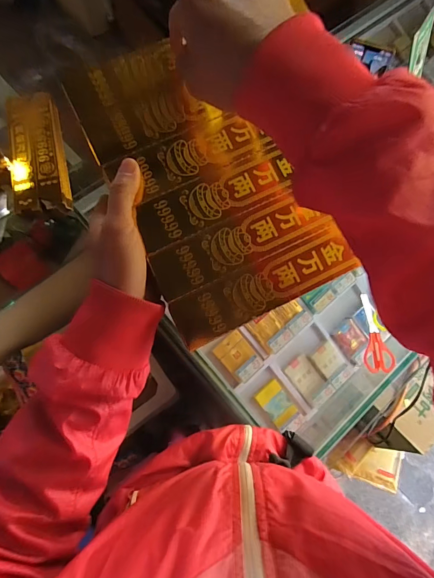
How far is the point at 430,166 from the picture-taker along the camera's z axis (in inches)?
6.45

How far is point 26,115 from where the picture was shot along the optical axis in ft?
2.13

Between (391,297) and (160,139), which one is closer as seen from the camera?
(391,297)

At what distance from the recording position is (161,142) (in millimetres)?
290

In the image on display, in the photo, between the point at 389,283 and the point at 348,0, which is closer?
the point at 389,283

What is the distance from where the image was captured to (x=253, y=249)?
0.29 metres

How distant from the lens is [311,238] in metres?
0.29

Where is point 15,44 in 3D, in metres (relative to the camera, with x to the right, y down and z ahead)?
(-1.121, -1.362, 1.899)

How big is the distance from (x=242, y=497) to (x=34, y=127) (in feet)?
2.29

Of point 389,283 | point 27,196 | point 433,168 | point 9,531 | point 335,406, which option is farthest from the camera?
point 335,406

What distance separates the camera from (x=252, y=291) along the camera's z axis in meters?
0.28

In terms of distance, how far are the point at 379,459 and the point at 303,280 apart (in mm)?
809

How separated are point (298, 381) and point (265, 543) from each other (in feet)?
1.69

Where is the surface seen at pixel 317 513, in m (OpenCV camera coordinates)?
(0.067, 0.151, 0.230)

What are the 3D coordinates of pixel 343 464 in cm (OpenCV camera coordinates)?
(32.5, 45.1, 87.7)

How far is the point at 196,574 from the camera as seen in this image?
0.19 meters

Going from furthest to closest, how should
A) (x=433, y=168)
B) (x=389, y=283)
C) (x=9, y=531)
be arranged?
(x=9, y=531)
(x=389, y=283)
(x=433, y=168)

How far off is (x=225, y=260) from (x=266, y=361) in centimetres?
44.6

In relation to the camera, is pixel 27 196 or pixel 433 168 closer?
pixel 433 168

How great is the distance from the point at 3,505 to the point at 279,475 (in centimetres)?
20.9

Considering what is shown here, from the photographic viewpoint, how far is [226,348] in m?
0.67

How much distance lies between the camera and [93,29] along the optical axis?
1796mm

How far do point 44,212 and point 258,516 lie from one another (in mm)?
553
